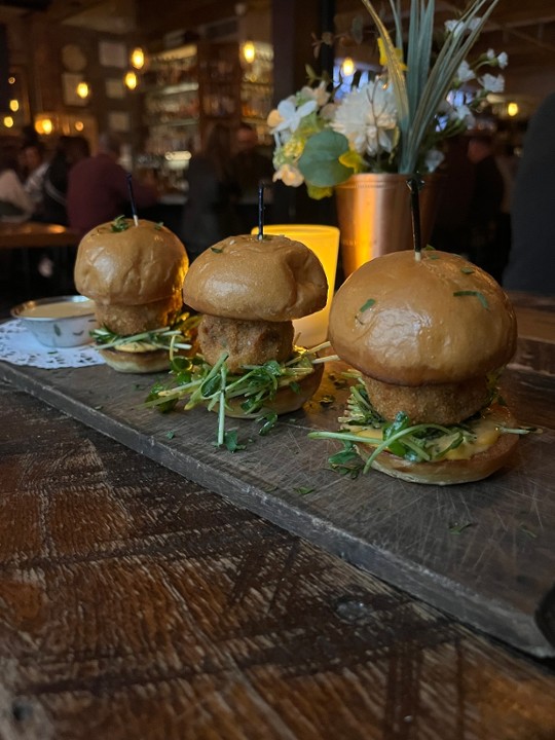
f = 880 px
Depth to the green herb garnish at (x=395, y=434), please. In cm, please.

35.6 centimeters

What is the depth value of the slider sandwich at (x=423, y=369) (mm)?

339 millimeters

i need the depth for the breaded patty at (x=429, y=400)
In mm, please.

360 millimeters

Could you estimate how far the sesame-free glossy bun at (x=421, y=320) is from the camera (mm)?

337 millimeters

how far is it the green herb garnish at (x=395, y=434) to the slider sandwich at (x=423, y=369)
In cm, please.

3.3 centimeters

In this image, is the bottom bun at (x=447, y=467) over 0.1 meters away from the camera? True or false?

True

